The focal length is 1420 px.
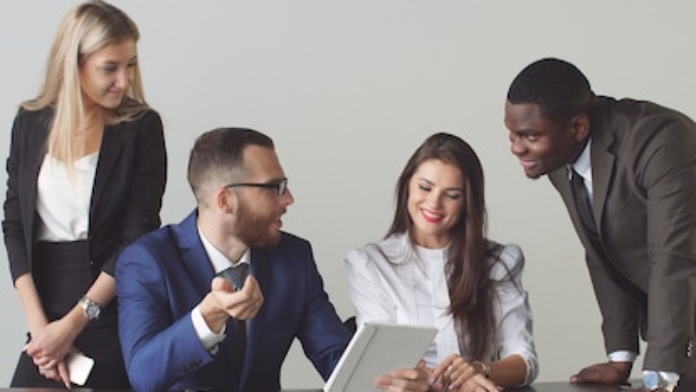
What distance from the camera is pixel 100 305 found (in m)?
3.73

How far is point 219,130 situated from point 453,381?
2.90 ft

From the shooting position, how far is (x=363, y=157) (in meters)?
5.44

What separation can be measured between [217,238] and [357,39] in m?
2.02

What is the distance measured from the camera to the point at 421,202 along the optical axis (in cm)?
394

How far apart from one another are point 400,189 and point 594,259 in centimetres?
62

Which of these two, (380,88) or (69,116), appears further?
(380,88)

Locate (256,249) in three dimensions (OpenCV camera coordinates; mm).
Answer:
(-234, 137, 3626)

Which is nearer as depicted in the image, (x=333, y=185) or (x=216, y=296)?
(x=216, y=296)

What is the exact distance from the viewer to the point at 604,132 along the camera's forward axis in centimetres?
354

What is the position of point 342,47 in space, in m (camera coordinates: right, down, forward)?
(-0.02, -0.56, 5.39)

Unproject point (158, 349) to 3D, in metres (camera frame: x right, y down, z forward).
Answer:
(-0.43, 0.35, 3.25)

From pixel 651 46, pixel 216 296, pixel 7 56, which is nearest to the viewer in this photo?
pixel 216 296

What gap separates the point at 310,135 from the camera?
17.6 ft

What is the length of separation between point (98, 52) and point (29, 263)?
59cm

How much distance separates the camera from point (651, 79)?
5896 mm

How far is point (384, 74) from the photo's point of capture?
5.47 metres

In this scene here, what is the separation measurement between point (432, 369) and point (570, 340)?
240 centimetres

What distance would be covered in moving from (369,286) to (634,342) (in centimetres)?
74

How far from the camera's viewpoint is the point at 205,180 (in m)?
3.59

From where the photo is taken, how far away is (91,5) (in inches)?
149

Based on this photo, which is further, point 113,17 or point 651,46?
point 651,46

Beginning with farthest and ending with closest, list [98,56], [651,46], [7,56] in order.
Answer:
[651,46]
[7,56]
[98,56]
